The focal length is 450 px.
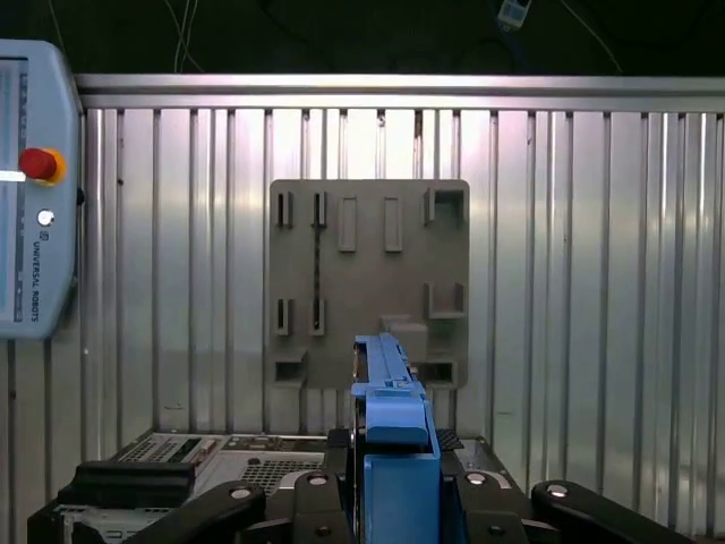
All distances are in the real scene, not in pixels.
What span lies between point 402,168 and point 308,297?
0.168 m

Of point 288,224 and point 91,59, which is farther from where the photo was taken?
point 91,59

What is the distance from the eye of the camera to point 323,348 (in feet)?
1.551

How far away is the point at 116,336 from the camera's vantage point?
48.3 centimetres

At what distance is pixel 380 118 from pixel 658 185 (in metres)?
0.305

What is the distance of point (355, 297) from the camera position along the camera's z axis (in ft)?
1.543

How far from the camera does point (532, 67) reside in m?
1.286

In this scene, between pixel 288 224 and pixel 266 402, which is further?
pixel 266 402

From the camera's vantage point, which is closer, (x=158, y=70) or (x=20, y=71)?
(x=20, y=71)

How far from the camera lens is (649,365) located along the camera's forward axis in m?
0.475

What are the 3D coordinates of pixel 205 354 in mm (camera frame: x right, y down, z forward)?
(-165, 83, 482)

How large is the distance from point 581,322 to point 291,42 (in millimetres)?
1188

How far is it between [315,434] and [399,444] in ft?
1.224

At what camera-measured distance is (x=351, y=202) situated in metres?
0.461

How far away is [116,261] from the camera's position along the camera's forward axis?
481mm

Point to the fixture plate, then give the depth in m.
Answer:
[369, 285], 0.469 m

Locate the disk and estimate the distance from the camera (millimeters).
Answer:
(391, 396), 141 millimeters

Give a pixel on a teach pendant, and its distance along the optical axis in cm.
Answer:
[34, 193], 44.0 cm

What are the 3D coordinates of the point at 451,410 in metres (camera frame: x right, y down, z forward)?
(0.098, 0.142, 0.479)

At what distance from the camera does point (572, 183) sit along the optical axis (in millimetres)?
474
